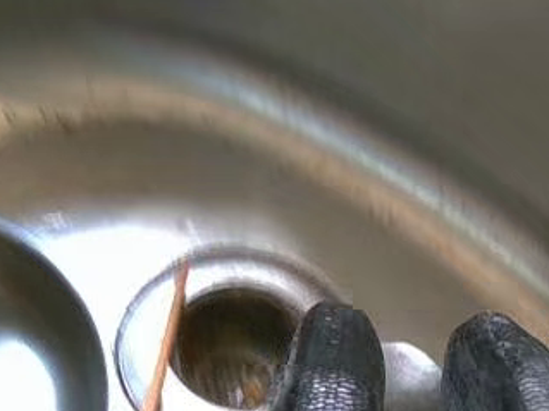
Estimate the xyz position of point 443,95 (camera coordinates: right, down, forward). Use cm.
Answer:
(8.1, -5.3, 33.5)

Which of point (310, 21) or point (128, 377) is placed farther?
point (310, 21)

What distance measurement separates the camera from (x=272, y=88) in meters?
0.379

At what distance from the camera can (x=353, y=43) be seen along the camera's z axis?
0.348 metres

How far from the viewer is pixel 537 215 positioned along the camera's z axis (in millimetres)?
328

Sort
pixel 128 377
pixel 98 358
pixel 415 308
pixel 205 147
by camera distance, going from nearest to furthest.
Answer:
pixel 98 358 → pixel 128 377 → pixel 415 308 → pixel 205 147

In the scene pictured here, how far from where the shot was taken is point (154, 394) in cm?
28.4

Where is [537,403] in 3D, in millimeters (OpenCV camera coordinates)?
(27, 20, 68)

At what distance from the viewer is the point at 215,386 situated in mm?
303

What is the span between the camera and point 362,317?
0.095m

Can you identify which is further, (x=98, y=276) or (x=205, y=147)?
(x=205, y=147)

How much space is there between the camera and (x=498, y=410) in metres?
0.073

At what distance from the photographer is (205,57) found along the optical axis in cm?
38.0

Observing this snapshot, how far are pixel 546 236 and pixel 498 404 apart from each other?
274 millimetres

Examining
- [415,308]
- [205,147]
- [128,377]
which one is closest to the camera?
[128,377]

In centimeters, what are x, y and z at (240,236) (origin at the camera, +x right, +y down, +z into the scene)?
(-1.6, 1.6, 35.0)

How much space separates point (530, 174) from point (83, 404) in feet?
0.723

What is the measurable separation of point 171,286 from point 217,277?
0.022 m

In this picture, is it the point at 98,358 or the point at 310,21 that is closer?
the point at 98,358

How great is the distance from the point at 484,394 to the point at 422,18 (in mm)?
266

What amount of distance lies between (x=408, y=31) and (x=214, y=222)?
0.130 meters

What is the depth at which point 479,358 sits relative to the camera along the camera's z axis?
0.275 ft
